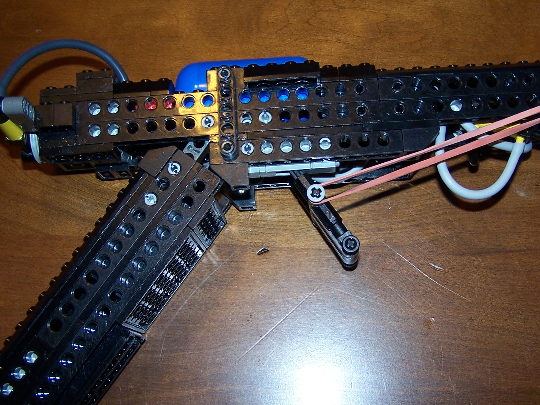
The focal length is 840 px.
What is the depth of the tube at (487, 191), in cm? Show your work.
Endpoints: (435, 143), (531, 143)
Actual span: about 4.1 cm
Apparent span = 531 - 435 = 96 px
Distance = focal length * actual span / apparent span = 840 * 4.1 / 96 = 35.9 cm
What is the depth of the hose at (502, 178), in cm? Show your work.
Endpoints: (435, 143), (531, 143)
Actual span: about 4.1 cm
Apparent span = 531 - 435 = 96 px
Distance = focal length * actual span / apparent span = 840 * 4.1 / 96 = 35.9 cm
